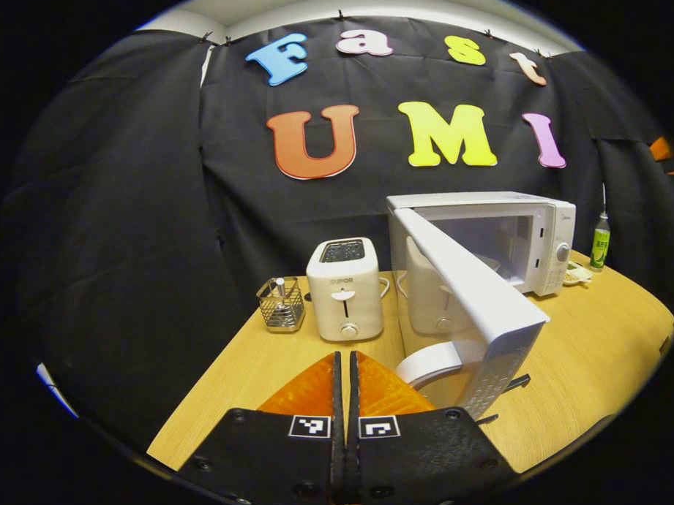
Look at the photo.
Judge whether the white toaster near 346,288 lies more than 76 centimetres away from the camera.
no
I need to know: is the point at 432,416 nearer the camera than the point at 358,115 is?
yes
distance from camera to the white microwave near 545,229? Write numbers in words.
thirty-two centimetres
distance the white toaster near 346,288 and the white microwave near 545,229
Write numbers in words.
forty-one centimetres
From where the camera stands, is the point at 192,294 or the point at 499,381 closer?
the point at 499,381
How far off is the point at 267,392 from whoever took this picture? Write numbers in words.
twenty-seven centimetres
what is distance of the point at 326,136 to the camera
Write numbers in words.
sixty-three centimetres
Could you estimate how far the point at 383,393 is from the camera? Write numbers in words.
nine centimetres
